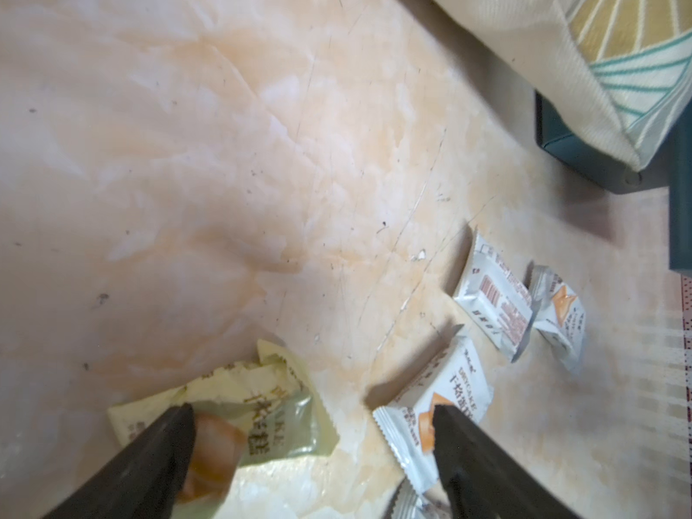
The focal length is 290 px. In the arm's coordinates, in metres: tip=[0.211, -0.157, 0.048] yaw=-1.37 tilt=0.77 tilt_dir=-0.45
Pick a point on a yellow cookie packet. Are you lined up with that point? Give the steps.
Yellow cookie packet: pixel (273, 395)
Going straight down, the gripper lands at: (290, 406)
Gap right in the image ≈ -0.006 m
Gap up in the image ≈ 0.004 m
Image right, in the arm's axes = (cos(yaw), sin(yaw)) = (cos(-1.37), sin(-1.37)) = (0.199, -0.980)
Image up, in the arm's axes = (-sin(yaw), cos(yaw)) = (0.980, 0.199)
Move = gap right × image right + gap up × image up = -0.006 × (0.199, -0.980) + 0.004 × (0.980, 0.199) = (0.003, 0.007) m
Target = tip + move = (0.211, -0.157) + (0.003, 0.007) = (0.214, -0.150) m
Length of the move = √(0.003² + 0.007²) = 0.008 m
Lined up (within 0.02 m)? 0.008 < 0.02, so yes
